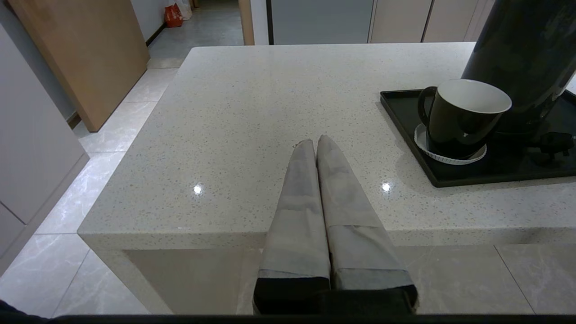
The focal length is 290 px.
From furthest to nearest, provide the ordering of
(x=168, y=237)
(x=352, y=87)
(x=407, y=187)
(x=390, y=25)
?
(x=390, y=25) > (x=352, y=87) > (x=407, y=187) > (x=168, y=237)

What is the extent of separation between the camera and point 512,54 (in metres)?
0.40

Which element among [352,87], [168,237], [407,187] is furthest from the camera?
[352,87]

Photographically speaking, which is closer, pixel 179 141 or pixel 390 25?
pixel 179 141

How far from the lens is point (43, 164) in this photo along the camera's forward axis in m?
1.22

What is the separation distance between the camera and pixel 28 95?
1.17m

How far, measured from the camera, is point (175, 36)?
2.89 m

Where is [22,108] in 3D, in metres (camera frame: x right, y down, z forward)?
(-1.048, -0.230, 1.138)

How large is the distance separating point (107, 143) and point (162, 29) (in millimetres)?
1943

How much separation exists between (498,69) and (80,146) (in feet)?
5.58

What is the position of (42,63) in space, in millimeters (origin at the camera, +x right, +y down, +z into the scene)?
(-1205, -506, 1414)

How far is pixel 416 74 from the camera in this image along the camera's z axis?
63.8 cm

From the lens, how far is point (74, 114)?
163.0 centimetres

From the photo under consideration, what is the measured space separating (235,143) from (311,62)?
34.1 centimetres

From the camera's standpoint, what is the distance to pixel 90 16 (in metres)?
1.69

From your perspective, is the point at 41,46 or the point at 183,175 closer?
the point at 183,175

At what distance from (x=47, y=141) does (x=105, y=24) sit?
983mm

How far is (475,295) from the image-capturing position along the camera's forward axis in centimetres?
99.7

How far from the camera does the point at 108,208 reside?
36.4cm

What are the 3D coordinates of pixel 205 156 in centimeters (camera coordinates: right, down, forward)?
(-12.3, -1.4, 43.8)

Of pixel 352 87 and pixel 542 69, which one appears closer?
pixel 542 69

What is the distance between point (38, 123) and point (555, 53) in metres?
1.62

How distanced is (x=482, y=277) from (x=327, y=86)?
3.099 feet
